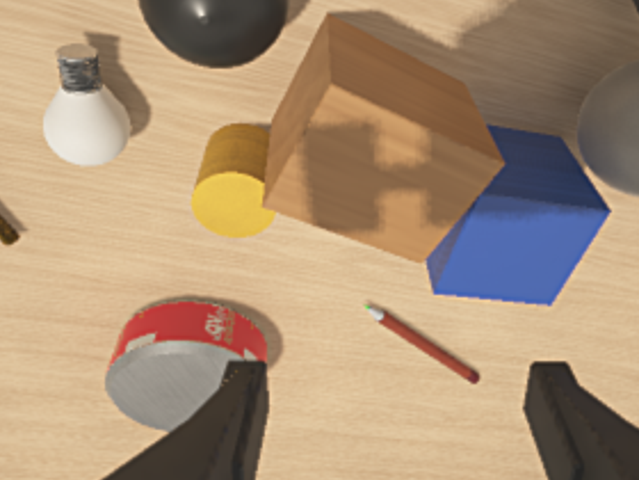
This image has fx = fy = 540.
The distance from the camera to the cylinder at column 233, row 181 is 211mm.
Relative to the camera, the bulb at column 85, row 110 sits at a depth of 204mm.
The camera is separated from the block at column 377, row 145 by 171mm.
Of the point at column 478, row 197 and the point at column 5, row 321, the one sitting further away is the point at column 5, row 321.
